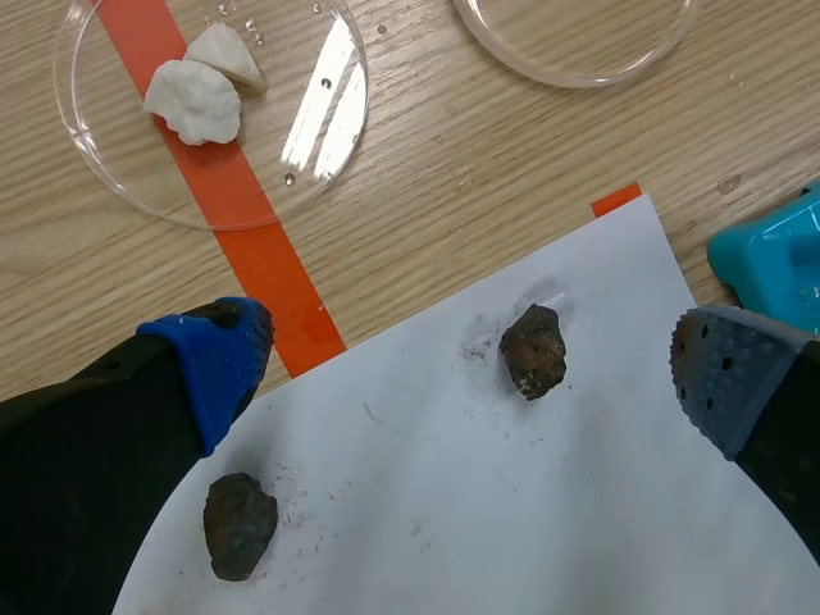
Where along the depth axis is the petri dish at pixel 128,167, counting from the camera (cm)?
about 15.6 cm

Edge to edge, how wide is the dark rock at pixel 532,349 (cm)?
about 1.9 cm

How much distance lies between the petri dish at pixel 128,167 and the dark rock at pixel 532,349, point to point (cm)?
about 13.7 cm

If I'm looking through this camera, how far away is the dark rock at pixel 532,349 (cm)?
about 15.2 cm

